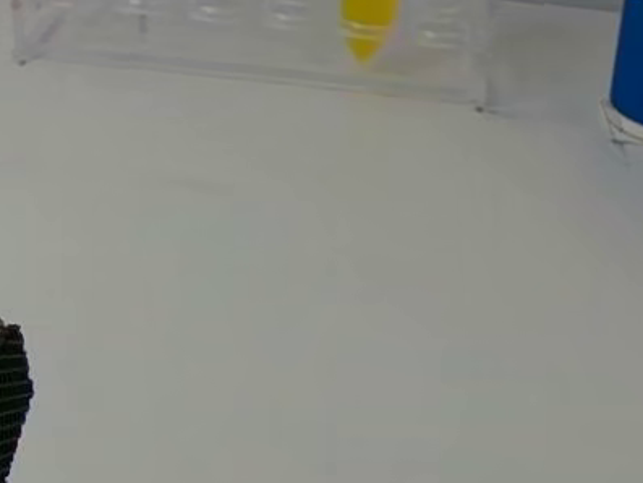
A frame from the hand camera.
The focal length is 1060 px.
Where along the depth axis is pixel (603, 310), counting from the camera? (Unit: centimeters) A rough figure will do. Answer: 39 centimeters
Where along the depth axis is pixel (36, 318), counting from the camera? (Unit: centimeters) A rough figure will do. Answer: 36 centimeters
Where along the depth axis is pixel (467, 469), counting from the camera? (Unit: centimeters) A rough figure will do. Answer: 31 centimeters
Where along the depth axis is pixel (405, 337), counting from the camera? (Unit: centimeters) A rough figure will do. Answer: 36 centimeters
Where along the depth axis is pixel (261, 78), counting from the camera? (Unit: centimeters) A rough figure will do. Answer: 55 centimeters
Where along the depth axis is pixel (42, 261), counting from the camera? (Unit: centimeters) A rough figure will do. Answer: 39 centimeters
